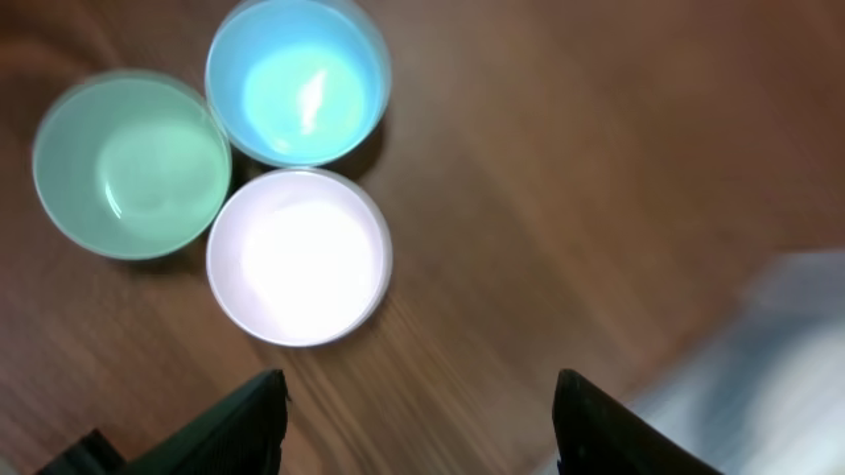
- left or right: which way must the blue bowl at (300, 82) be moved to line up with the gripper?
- Right
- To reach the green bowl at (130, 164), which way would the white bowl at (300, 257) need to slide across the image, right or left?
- Left
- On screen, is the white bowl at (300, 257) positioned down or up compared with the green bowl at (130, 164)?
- Down
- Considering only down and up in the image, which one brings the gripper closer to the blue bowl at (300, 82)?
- Up
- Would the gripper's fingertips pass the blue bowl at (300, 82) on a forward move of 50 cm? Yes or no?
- Yes
